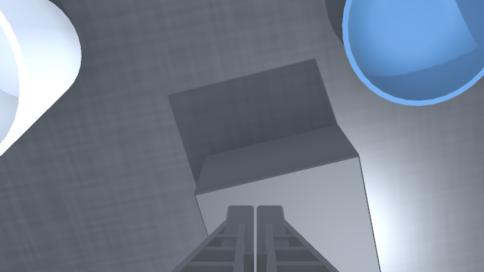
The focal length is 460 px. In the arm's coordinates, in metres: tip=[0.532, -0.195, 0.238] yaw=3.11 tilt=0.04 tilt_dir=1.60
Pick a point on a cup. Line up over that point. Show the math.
Cup: at (38, 65)
Going straight down, the gripper lands at: (254, 115)
Error right in the picture ≈ -0.092 m
Error up in the picture ≈ 0.040 m
Picture right, in the arm's axes = (cos(yaw), sin(yaw)) = (cos(3.11), sin(3.11)) = (-1.000, 0.032)
Picture up, in the arm's axes = (-sin(yaw), cos(yaw)) = (-0.032, -1.000)
Move = error right · picture right + error up · picture up = -0.092 · (-1.000, 0.032) + 0.040 · (-0.032, -1.000) = (0.091, -0.043) m
Goal = tip + move = (0.532, -0.195) + (0.091, -0.043) = (0.623, -0.238) m
Length of the move = √(0.091² + (-0.043)²) = 0.101 m
Lined up to begin with (within 0.02 m)? 0.101 ≥ 0.02, so no
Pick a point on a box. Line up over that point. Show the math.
Box: at (308, 199)
Going straight down, the gripper lands at: (254, 115)
Error right in the picture ≈ 0.027 m
Error up in the picture ≈ -0.029 m
Picture right, in the arm's axes = (cos(yaw), sin(yaw)) = (cos(3.11), sin(3.11)) = (-1.000, 0.032)
Picture up, in the arm's axes = (-sin(yaw), cos(yaw)) = (-0.032, -1.000)
Move = error right · picture right + error up · picture up = 0.027 · (-1.000, 0.032) + (-0.029) · (-0.032, -1.000) = (-0.026, 0.030) m
Goal = tip + move = (0.532, -0.195) + (-0.026, 0.030) = (0.506, -0.165) m
Length of the move = √((-0.026)² + 0.030²) = 0.040 m
Lined up to begin with (within 0.02 m)? 0.040 ≥ 0.02, so no
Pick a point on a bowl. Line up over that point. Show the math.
Bowl: at (423, 45)
Going straight down, the gripper lands at: (254, 115)
Error right in the picture ≈ 0.100 m
Error up in the picture ≈ 0.044 m
Picture right, in the arm's axes = (cos(yaw), sin(yaw)) = (cos(3.11), sin(3.11)) = (-1.000, 0.032)
Picture up, in the arm's axes = (-sin(yaw), cos(yaw)) = (-0.032, -1.000)
Move = error right · picture right + error up · picture up = 0.100 · (-1.000, 0.032) + 0.044 · (-0.032, -1.000) = (-0.101, -0.041) m
Goal = tip + move = (0.532, -0.195) + (-0.101, -0.041) = (0.431, -0.236) m
Length of the move = √((-0.101)² + (-0.041)²) = 0.109 m
Lined up to begin with (within 0.02 m)? 0.109 ≥ 0.02, so no
